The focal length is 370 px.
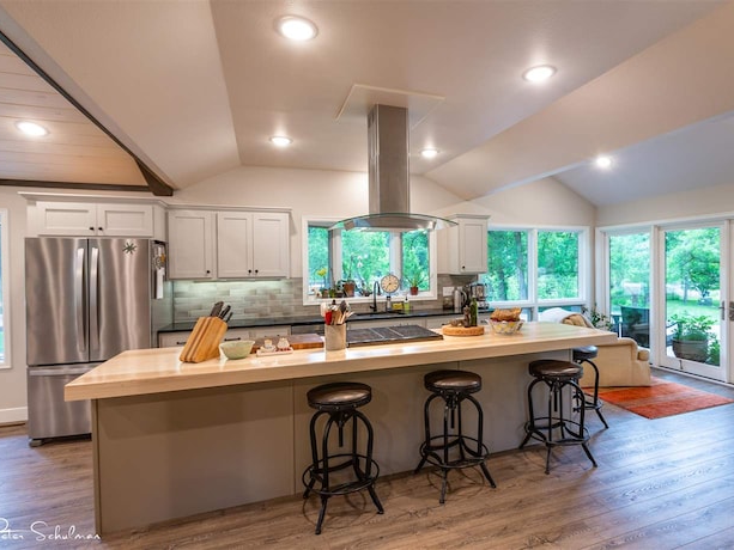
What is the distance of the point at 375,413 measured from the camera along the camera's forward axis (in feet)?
8.73

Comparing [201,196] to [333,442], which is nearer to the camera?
[333,442]

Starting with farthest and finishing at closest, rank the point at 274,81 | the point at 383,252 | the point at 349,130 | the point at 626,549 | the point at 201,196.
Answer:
1. the point at 383,252
2. the point at 201,196
3. the point at 349,130
4. the point at 274,81
5. the point at 626,549

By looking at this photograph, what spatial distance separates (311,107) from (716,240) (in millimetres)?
5364

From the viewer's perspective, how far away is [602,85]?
9.61 feet

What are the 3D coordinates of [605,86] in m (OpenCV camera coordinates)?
(1.88, -1.49, 2.92)

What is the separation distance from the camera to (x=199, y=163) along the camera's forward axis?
3.82 m

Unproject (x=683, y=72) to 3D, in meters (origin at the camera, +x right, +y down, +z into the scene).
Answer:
(2.17, -1.39, 2.53)

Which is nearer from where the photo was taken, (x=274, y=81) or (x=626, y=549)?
(x=626, y=549)

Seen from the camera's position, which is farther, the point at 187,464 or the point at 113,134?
the point at 113,134

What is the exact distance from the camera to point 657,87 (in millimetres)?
2709

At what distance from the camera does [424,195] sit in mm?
5282

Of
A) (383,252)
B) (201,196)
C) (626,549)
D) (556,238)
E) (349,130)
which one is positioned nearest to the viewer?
(626,549)

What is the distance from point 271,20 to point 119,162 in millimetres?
2822

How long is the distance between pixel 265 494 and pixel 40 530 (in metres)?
1.30

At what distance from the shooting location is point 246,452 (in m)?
2.37

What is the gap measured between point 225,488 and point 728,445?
395 centimetres

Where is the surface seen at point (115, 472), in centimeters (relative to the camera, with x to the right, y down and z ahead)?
(-145, 115, 217)

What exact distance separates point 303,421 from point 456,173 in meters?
3.79

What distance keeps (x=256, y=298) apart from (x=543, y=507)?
355 centimetres

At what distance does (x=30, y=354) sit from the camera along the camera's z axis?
3353 millimetres

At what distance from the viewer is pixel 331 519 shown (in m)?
2.25

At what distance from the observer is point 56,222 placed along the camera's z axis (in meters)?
3.53
